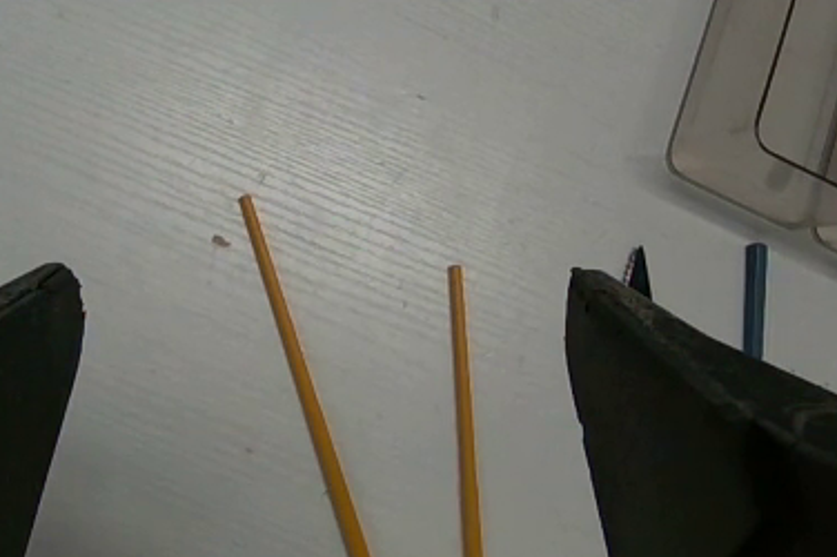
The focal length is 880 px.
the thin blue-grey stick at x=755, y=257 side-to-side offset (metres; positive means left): -0.184
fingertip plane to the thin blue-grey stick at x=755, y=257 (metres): 0.140
